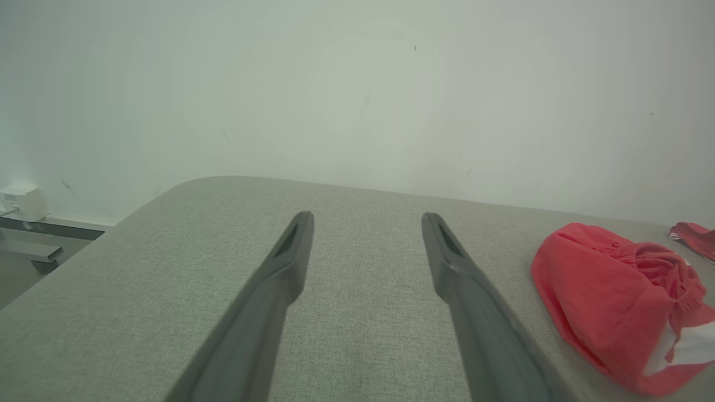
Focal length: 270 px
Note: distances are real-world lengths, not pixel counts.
The spot at pixel <406, 112> lies at a distance from the spot at pixel <112, 263> of about 0.569 m.
Looking at the spot at pixel <112, 263> and the spot at pixel <336, 17>, the one further back is the spot at pixel <336, 17>.
The distance of the spot at pixel <247, 16> from the spot at pixel <192, 267> is about 0.521 m.
Of the spot at pixel <120, 288> and the spot at pixel <406, 112>, nearest the camera position is the spot at pixel <120, 288>.
From where the picture was taken, the spot at pixel <192, 267> is about 0.278 m away.
The picture puts the spot at pixel <452, 115> at a depth of 0.603 m.
